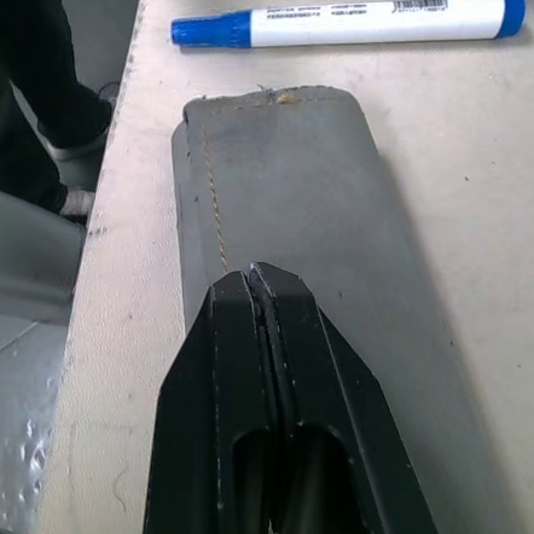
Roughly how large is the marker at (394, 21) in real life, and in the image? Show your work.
Actual size ≈ 12.7 cm
Opposite edges: (171, 32), (525, 15)
Size in the image = √((525 - 171)² + (32 - 15)²) = 354 px
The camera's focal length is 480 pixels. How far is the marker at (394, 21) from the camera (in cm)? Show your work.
Depth = focal length × actual size / size in the image = 480 × 12.7 / 354 = 17.2 cm
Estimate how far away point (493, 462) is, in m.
0.107
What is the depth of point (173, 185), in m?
0.164
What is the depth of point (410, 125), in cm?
16.0
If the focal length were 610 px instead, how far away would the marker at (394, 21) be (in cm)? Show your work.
Depth = focal length × actual size / size in the image = 610 × 12.7 / 354 = 21.9 cm
